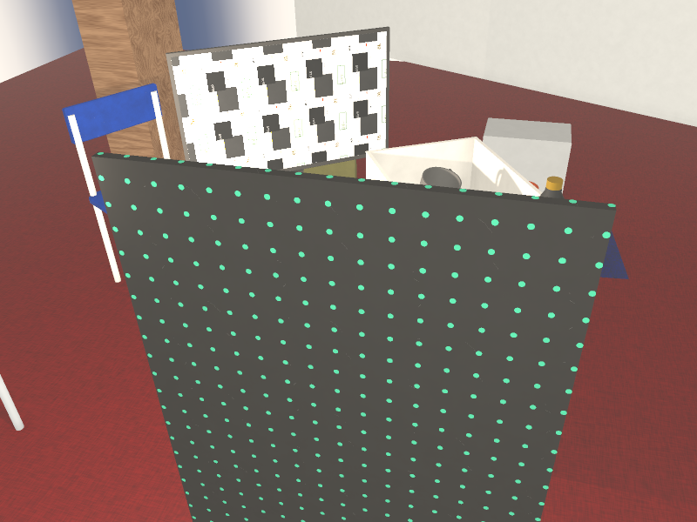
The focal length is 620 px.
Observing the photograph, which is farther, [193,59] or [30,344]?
[30,344]

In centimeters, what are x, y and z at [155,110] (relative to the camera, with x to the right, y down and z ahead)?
(-85.9, -67.3, 273.8)

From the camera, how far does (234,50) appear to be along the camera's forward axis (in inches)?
55.62

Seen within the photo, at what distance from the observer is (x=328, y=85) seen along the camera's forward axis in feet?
5.050

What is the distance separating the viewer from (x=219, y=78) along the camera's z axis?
1433 millimetres

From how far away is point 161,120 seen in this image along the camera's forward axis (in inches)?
109.17

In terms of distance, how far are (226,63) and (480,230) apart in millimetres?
796

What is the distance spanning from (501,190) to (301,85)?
55.4cm

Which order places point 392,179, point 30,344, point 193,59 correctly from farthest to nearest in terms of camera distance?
point 30,344
point 392,179
point 193,59

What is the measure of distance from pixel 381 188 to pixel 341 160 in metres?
0.736

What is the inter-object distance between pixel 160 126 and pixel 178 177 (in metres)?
1.886

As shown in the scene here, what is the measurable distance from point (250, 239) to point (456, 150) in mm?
733

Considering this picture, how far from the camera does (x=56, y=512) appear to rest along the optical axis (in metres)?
1.894

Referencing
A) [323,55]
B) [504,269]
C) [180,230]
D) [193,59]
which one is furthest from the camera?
[323,55]

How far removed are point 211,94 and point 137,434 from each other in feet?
4.221

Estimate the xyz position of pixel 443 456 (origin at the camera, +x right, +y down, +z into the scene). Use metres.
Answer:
(0.192, 0.394, 1.241)

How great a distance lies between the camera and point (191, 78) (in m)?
1.411

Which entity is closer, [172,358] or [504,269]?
[504,269]

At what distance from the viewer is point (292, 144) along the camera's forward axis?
5.204 ft

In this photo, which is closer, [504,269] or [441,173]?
[504,269]

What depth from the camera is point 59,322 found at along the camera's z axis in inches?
105.44

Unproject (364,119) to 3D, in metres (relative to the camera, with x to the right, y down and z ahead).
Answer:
(0.043, -0.374, 1.624)

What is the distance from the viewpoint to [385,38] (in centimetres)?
152.9
